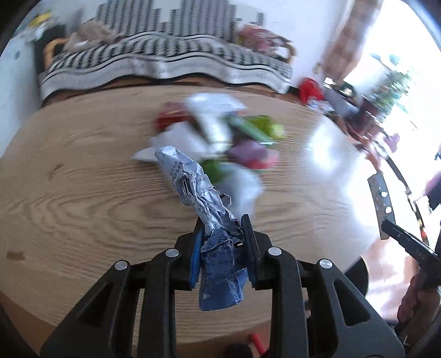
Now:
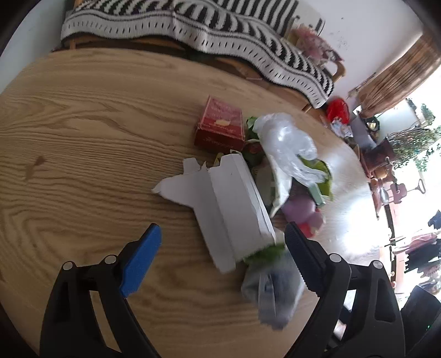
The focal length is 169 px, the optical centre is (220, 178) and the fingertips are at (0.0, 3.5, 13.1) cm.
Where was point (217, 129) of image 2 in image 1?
[169, 115]
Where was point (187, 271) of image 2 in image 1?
[165, 204]
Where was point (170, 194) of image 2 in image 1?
[143, 157]
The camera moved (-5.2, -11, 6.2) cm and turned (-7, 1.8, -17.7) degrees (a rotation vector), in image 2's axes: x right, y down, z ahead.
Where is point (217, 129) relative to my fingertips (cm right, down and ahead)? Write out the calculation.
Match in image 1: (169, 115)
Lens distortion: too large to triangulate
Depth ≈ 19.4 cm
Right of the camera ≈ -0.3 cm
Down from the camera ≈ -5.8 cm
Offset = (right, down, depth) - fingertips = (-0.3, -5.8, 19.4) - (0.0, 3.5, 13.1) = (-0.3, -9.3, 6.3) cm
Would the fingertips close on that exact spot? no
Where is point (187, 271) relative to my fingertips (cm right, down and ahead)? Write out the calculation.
Match in image 1: (165, 204)
Lens distortion: too large to triangulate
Depth ≈ 15.1 cm
Right of the camera ≈ -3.4 cm
Down from the camera ≈ 9.5 cm
Offset = (right, down, depth) - fingertips = (-3.4, 9.5, 15.1) - (0.0, 3.5, 13.1) = (-3.4, 6.0, 2.0) cm
Would the fingertips close on that exact spot? no
